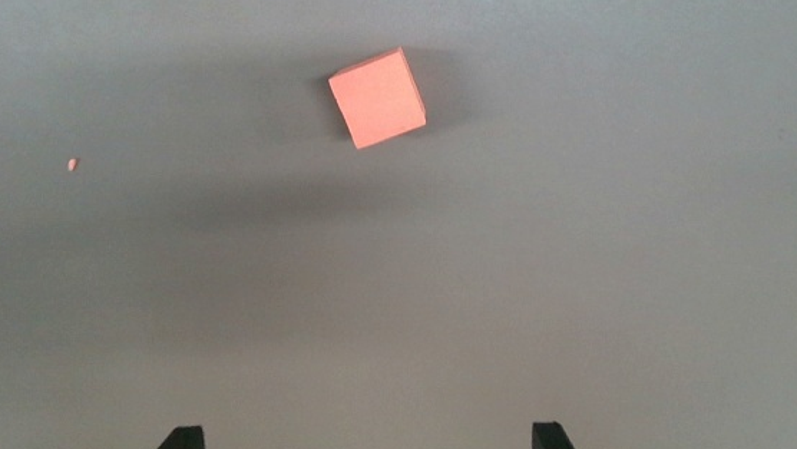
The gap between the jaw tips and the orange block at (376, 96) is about 12.9 in.
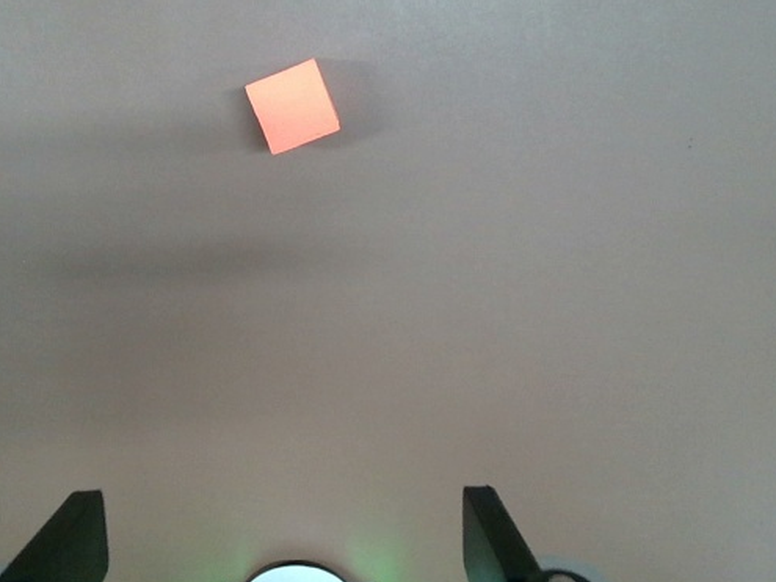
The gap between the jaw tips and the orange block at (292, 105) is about 15.4 in.
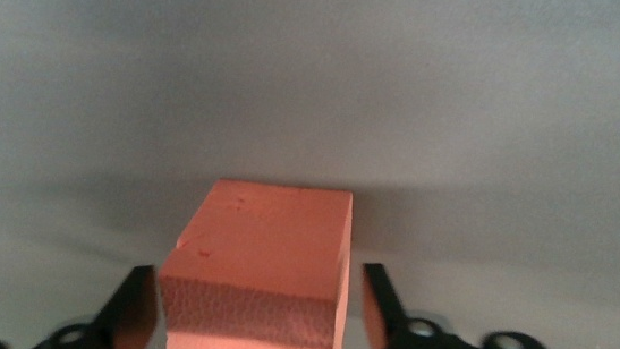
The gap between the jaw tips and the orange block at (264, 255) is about 1.1 in.
